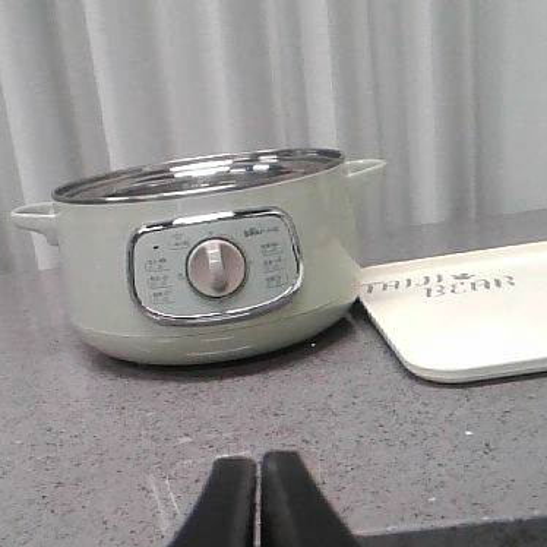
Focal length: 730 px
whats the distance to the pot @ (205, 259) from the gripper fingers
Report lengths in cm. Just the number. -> 36.1
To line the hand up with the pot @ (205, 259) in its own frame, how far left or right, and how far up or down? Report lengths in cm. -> 2.4 left, 6.5 down
